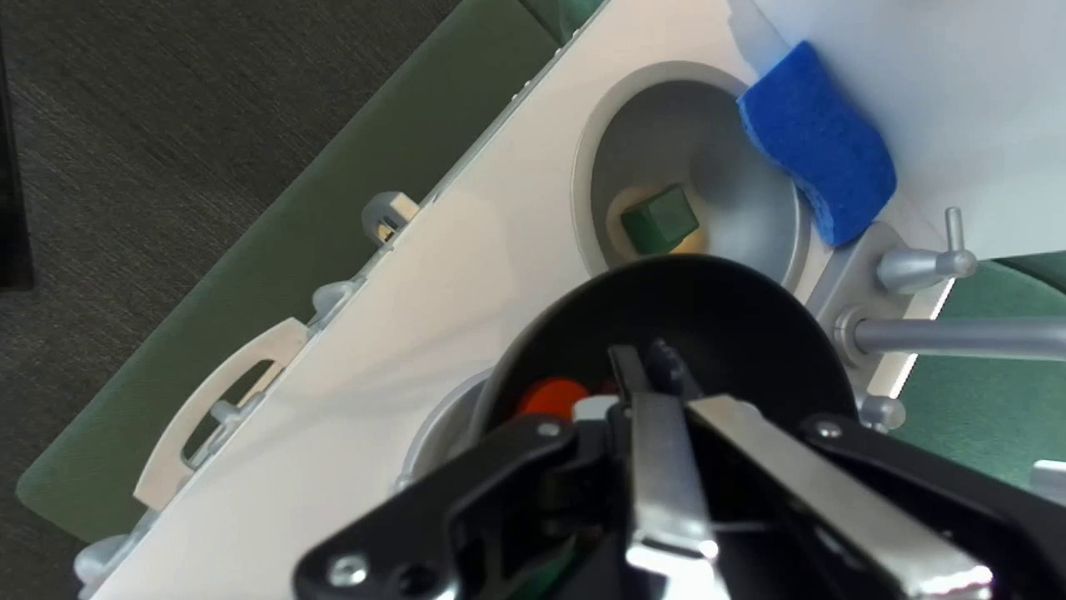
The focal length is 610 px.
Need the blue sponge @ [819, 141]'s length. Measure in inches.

About 4.3 inches.

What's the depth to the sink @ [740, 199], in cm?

Approximately 39.2 centimetres.

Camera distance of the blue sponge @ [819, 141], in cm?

About 35.4 centimetres.

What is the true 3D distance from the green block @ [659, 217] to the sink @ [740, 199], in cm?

My estimate is 5.9 centimetres.

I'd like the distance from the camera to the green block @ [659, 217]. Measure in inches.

The depth is 14.8 inches.

